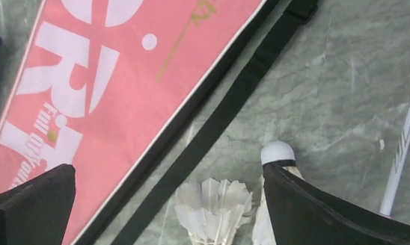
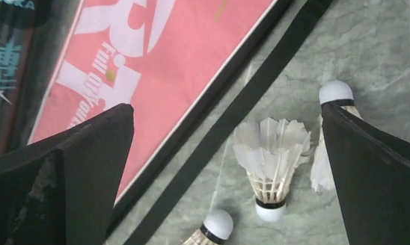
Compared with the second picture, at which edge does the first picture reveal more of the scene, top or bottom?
top
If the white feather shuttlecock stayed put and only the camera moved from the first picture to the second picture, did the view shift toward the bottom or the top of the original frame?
the bottom
